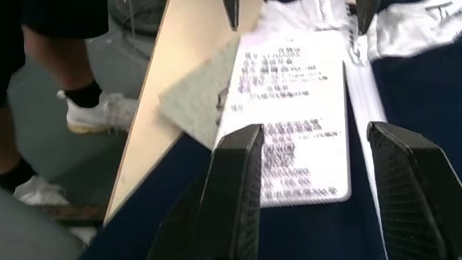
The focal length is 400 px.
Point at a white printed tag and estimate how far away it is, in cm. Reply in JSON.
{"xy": [287, 82], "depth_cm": 20.3}
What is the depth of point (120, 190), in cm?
17.4
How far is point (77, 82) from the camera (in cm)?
91.7
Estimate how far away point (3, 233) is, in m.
0.29
